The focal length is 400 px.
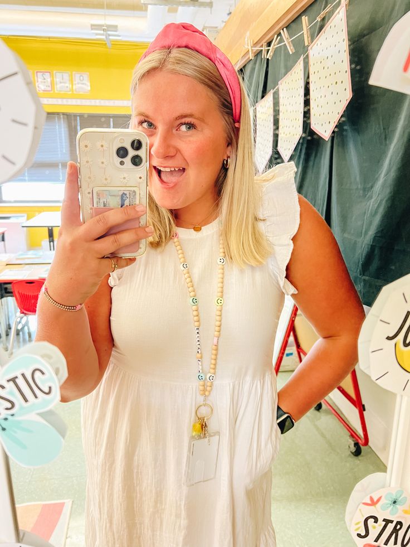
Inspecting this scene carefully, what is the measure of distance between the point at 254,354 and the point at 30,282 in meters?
0.54

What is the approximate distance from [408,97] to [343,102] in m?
0.22

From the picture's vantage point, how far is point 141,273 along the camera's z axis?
68 centimetres

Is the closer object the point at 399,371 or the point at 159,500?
the point at 399,371

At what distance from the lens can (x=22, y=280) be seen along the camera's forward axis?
0.91 m

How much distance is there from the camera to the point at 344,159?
1.07 meters

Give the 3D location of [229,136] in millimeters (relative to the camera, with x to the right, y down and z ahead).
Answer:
(43, -246, 712)

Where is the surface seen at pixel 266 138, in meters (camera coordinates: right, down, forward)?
(0.26, -0.56, 1.65)

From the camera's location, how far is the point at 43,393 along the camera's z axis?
0.39 m

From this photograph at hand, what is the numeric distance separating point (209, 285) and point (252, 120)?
33 centimetres

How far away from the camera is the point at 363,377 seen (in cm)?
162

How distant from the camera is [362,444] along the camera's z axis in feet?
4.56

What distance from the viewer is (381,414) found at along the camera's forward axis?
148 centimetres

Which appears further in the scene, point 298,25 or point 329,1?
point 298,25

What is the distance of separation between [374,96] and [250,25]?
0.84 metres

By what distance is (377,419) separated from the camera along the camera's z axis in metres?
1.49

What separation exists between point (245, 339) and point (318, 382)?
0.24 meters

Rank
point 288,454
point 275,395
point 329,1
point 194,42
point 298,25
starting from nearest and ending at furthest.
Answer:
point 194,42
point 275,395
point 329,1
point 298,25
point 288,454

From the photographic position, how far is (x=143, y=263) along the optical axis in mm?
690

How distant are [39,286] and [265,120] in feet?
3.95

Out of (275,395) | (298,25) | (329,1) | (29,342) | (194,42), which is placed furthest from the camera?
(298,25)

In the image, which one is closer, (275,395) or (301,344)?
(275,395)

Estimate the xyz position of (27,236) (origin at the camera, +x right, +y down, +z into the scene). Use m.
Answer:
(-0.30, -0.06, 0.68)
